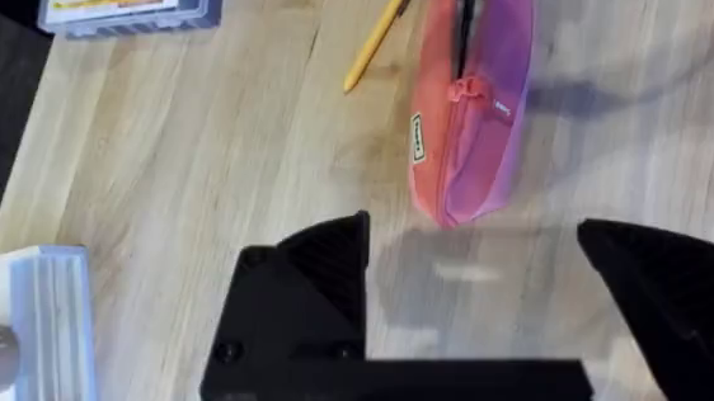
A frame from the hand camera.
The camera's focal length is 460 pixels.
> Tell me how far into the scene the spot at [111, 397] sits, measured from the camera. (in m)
0.443 metres
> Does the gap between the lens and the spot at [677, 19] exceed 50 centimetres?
no
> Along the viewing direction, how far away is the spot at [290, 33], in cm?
44.9 centimetres
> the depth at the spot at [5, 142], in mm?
1745 millimetres
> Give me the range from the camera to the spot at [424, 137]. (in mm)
339 millimetres
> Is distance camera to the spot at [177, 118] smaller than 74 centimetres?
yes
